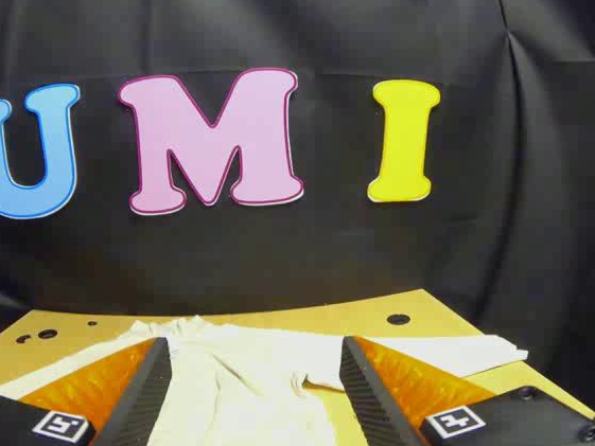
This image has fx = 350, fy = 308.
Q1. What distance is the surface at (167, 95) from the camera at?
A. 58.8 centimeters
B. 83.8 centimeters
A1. A. 58.8 centimeters

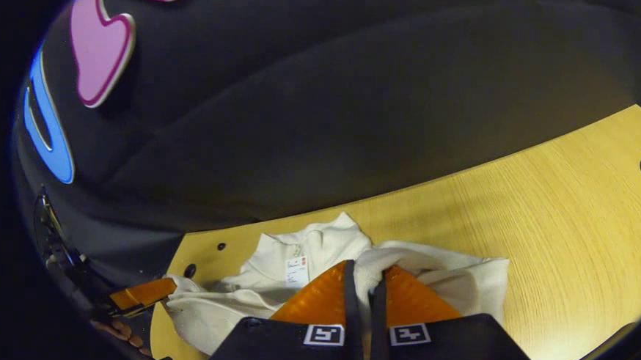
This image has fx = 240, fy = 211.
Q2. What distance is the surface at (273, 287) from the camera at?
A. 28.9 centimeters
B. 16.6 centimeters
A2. A. 28.9 centimeters

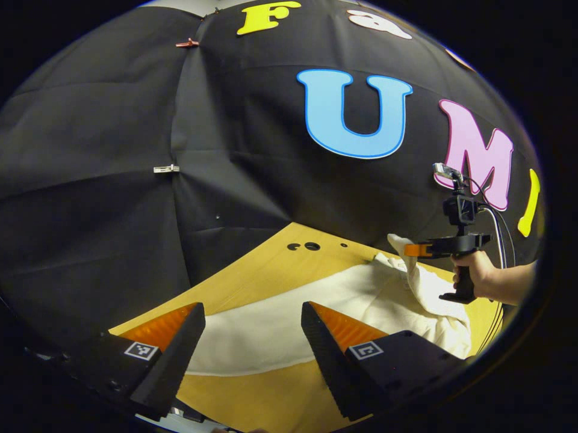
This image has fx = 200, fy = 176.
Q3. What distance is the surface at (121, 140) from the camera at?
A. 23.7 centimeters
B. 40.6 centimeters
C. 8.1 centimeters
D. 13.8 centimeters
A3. B. 40.6 centimeters

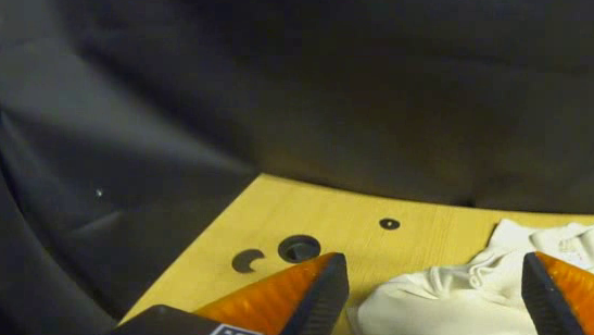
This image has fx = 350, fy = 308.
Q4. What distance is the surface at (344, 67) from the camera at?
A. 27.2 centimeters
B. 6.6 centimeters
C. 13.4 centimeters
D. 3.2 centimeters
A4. A. 27.2 centimeters

